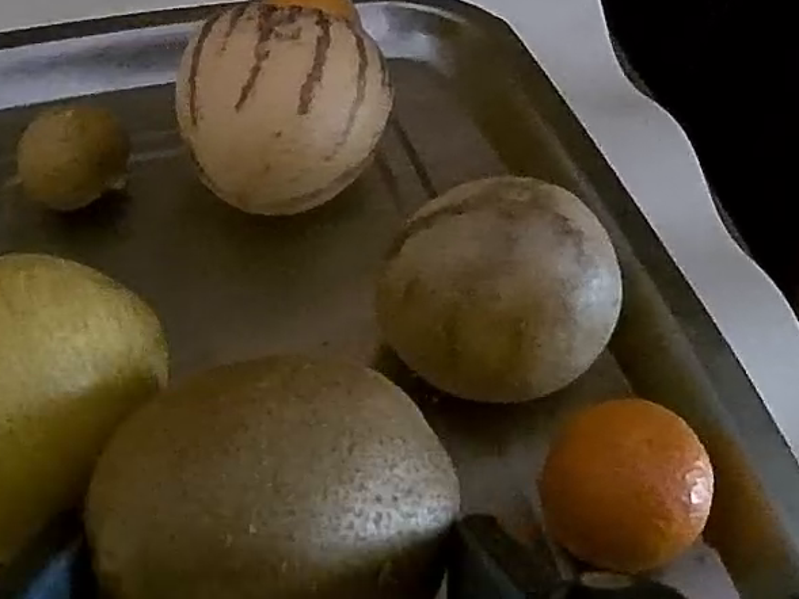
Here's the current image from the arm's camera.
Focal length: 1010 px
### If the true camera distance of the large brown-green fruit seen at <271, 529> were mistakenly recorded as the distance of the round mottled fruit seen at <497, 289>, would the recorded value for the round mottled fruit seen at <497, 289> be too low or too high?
too low

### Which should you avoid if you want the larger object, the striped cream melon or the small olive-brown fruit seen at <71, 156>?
the small olive-brown fruit

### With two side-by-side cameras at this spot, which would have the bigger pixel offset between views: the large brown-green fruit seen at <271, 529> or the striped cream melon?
the large brown-green fruit

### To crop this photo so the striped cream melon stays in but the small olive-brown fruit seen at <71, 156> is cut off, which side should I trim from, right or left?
left

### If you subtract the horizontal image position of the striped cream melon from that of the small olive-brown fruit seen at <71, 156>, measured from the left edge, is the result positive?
no

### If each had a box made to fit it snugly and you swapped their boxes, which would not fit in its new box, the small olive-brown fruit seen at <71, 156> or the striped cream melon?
the striped cream melon

